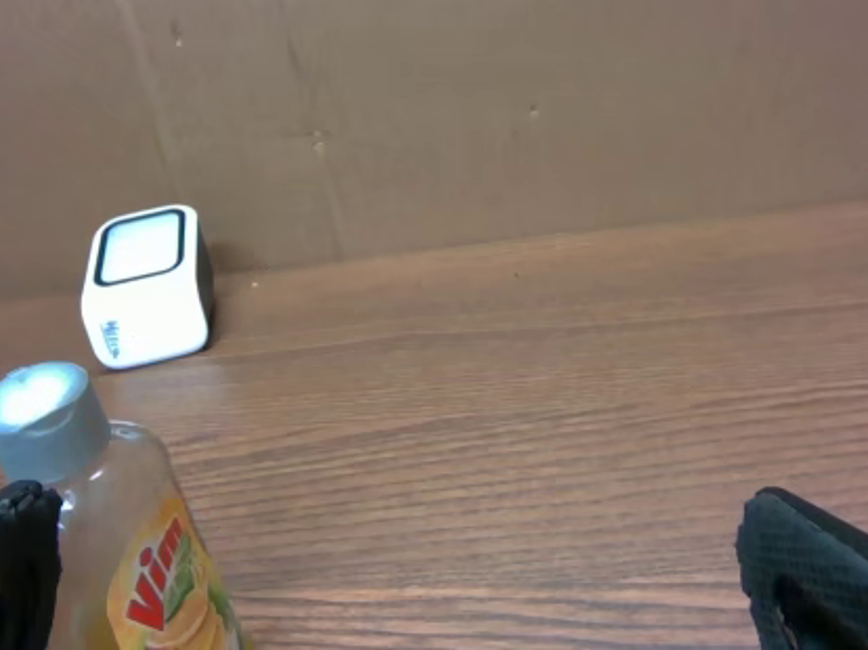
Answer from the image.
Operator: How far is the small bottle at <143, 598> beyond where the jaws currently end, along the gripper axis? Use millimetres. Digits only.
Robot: 77
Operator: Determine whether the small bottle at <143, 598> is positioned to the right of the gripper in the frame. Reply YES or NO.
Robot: NO
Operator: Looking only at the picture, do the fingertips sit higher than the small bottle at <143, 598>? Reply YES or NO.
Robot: YES
